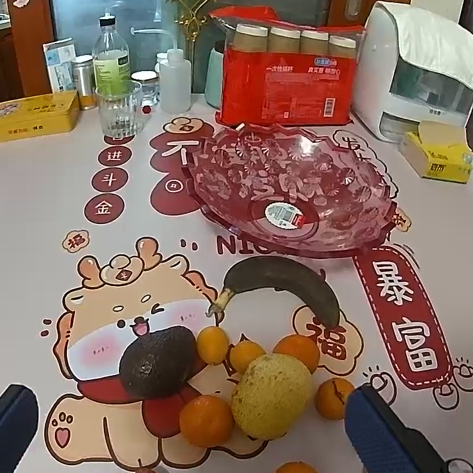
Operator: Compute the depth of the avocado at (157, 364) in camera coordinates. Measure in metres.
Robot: It's about 0.301 metres away.
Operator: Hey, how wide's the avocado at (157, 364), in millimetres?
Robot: 70 millimetres or so.
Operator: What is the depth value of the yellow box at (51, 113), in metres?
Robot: The yellow box at (51, 113) sits about 0.598 metres away.
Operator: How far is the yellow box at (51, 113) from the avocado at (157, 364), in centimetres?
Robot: 53.8 centimetres
